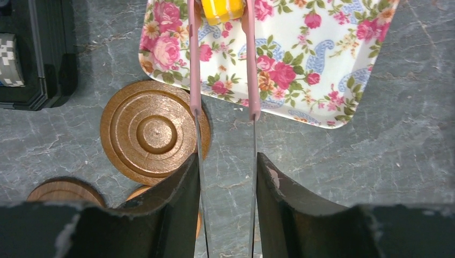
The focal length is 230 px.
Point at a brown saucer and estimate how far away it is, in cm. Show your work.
Pixel: (147, 128)
Edge pixels: (101, 142), (194, 123)
Span in the image = √((194 - 101)² + (142 - 123)²) = 95 px
Actual span ≈ 9.5 cm
Depth = focal length × actual span / span in the image = 230 × 9.5 / 95 = 23.0 cm
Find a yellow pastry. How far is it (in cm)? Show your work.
Pixel: (221, 14)
Edge pixels: (205, 12), (242, 12)
Span in the image = 242 - 205 = 37 px
Actual span ≈ 3.2 cm
Depth = focal length × actual span / span in the image = 230 × 3.2 / 37 = 19.9 cm
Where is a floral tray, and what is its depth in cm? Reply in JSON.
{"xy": [320, 36], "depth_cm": 22.1}
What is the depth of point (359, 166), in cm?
25.5
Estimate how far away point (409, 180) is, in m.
0.260
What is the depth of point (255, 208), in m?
0.264
